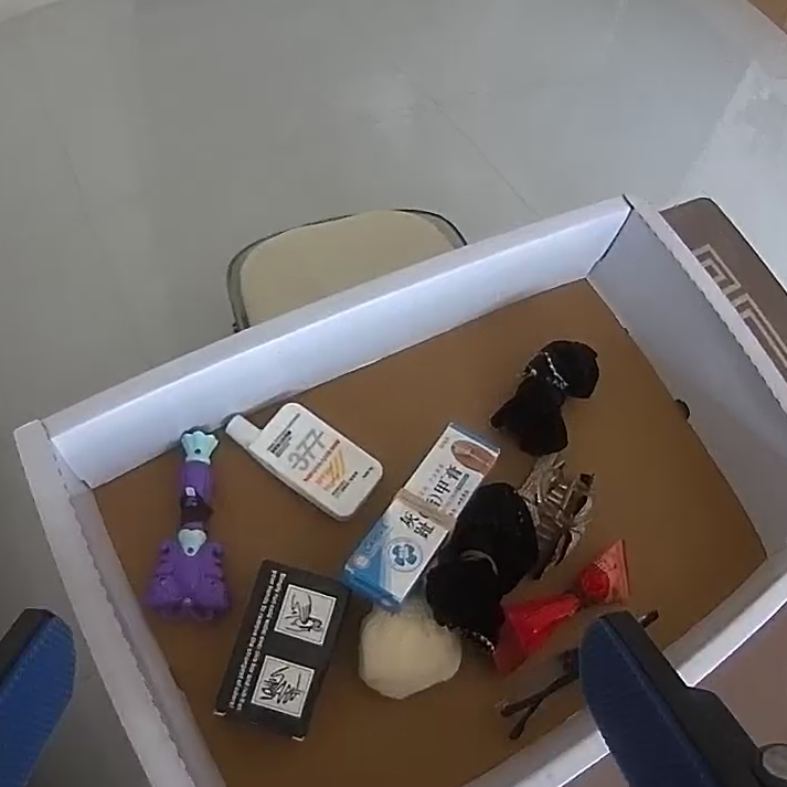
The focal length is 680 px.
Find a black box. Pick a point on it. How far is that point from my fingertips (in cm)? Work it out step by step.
Where the fingertips would meet: at (317, 609), depth ≈ 13.1 cm
Black box: at (285, 645), depth ≈ 39.7 cm
Forward = object depth - fingertip depth = 39.7 - 13.1 = 26.6 cm
Right of the fingertips ≈ -2.0 cm
Down from the fingertips ≈ 9.4 cm
Distance = sqrt(forward^2 + right^2 + down^2) = sqrt(26.6^2 + (-2.0)^2 + 9.4^2) = 28.3 cm
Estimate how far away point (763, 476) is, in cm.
45.0
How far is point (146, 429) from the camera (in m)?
0.432
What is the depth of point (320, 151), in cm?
130.6
